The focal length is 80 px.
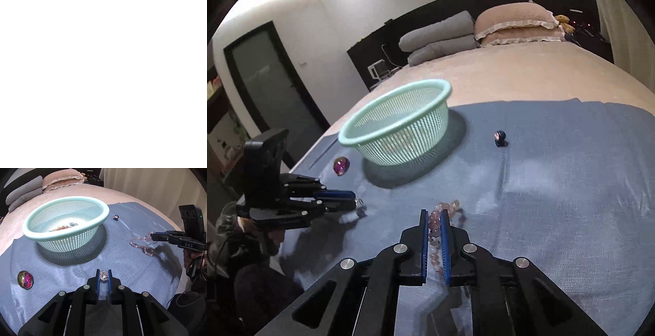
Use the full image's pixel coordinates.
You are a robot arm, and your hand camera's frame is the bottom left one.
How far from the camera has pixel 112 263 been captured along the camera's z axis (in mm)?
173

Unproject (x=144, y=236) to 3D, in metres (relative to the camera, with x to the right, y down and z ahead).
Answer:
(0.142, -0.054, 0.245)

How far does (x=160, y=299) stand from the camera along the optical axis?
12.9 centimetres

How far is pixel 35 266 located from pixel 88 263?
0.429 ft

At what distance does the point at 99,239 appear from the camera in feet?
0.672

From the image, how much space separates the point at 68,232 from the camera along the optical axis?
3.66 inches

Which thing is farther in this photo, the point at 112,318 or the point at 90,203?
the point at 90,203

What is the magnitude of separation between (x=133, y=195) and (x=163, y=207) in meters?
0.518

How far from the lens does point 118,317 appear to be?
0.105 m

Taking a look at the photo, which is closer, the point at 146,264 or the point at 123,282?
the point at 123,282

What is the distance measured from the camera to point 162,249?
0.721ft

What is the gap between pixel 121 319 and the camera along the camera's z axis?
102 millimetres

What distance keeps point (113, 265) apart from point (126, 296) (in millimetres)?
105

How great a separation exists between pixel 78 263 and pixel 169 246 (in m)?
0.325

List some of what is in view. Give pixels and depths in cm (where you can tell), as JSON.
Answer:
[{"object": "small dark blue round charm", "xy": [116, 217], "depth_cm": 25.8}, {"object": "mint mesh basket", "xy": [38, 235]}, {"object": "orange bead bracelet", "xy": [62, 227]}, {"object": "iridescent oval gem", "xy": [25, 280]}, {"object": "small silver pendant", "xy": [103, 277]}, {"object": "blue cloth", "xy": [129, 266], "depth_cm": 17.2}]

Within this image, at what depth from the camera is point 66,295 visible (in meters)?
0.064

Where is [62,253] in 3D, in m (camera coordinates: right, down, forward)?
(-0.092, 0.003, 0.164)

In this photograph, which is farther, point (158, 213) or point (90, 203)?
point (158, 213)
